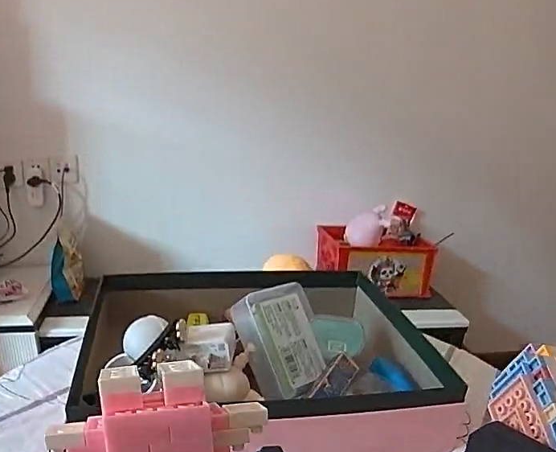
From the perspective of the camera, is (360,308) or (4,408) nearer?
(4,408)

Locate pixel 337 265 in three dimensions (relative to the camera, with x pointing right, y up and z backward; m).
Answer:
(0.172, -0.109, -1.410)

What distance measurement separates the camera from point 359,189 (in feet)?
5.235

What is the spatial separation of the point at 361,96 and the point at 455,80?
36.5cm

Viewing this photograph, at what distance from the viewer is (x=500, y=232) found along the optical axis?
1750mm

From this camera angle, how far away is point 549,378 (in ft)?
0.401

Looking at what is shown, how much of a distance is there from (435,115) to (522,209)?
0.520 meters

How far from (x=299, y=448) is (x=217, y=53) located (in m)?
1.301

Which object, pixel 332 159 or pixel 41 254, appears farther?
pixel 332 159

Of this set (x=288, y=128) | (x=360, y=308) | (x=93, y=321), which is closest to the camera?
(x=93, y=321)

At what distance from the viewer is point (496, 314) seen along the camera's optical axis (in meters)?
1.834

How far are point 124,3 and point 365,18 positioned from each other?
0.731m

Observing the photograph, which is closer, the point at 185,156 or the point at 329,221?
the point at 185,156

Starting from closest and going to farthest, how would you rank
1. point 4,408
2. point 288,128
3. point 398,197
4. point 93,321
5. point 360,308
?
1. point 4,408
2. point 93,321
3. point 360,308
4. point 288,128
5. point 398,197

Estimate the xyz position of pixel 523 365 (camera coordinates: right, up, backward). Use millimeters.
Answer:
(74, -36, -129)

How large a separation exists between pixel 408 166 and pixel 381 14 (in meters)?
0.507

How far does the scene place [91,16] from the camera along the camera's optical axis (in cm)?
130.1

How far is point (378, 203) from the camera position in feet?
5.311

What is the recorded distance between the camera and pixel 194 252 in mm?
1523

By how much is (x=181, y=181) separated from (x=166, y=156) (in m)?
0.089

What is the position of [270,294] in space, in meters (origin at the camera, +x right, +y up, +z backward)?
(-0.006, -0.055, -0.397)

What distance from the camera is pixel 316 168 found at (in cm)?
154.9

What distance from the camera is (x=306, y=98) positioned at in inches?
58.86
